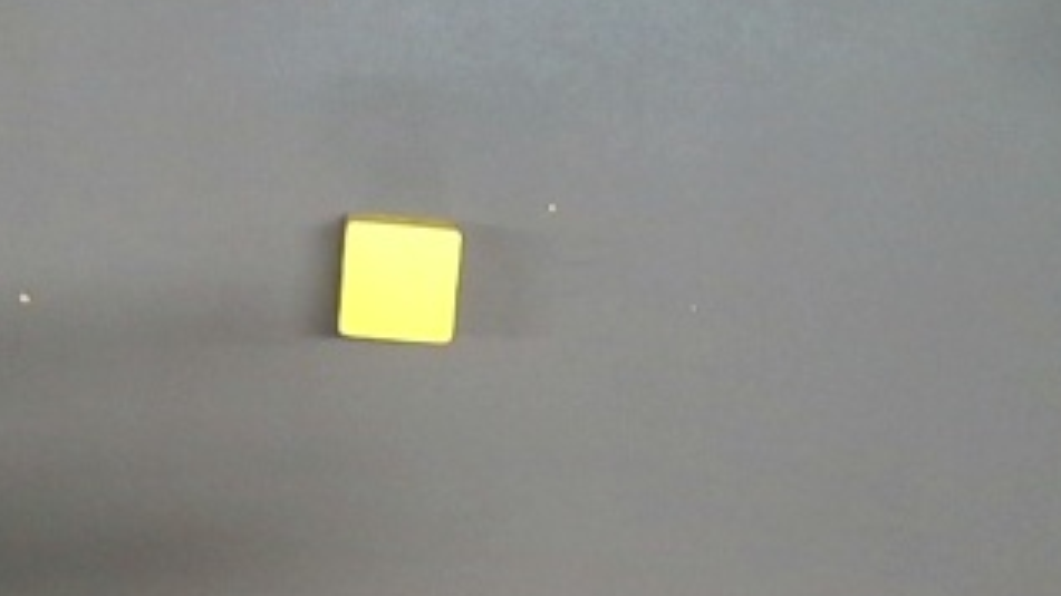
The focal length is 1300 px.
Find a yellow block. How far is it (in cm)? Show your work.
Location: (396, 256)
Edge pixels: (395, 338), (405, 218)
Span in the image = √((405 − 395)² + (338 − 218)²) = 120 px
True span ≈ 5.2 cm
Depth = focal length × true span / span in the image = 1300 × 5.2 / 120 = 56.3 cm
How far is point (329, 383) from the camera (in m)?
0.62
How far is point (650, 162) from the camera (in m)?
0.59
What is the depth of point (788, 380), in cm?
62.1
